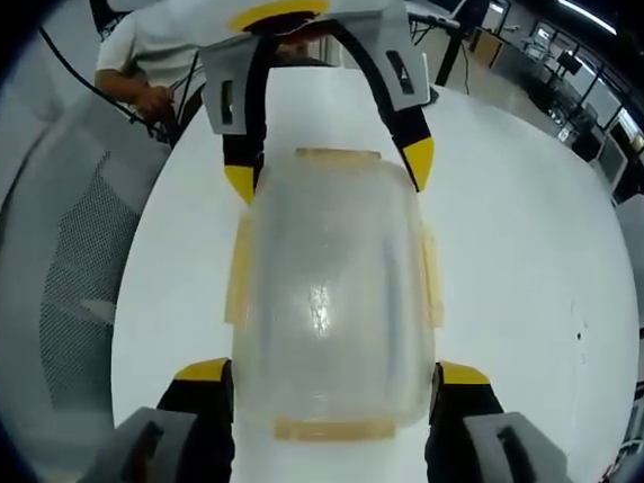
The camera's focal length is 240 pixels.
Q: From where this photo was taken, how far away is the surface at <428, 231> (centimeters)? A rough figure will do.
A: Roughly 22 cm.
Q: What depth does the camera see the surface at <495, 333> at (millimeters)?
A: Roughly 175 mm.
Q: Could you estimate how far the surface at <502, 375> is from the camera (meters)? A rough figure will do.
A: Roughly 0.16 m.
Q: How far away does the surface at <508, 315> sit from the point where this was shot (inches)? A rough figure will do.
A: Roughly 7 in.
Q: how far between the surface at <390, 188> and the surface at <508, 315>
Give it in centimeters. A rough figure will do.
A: Roughly 18 cm.
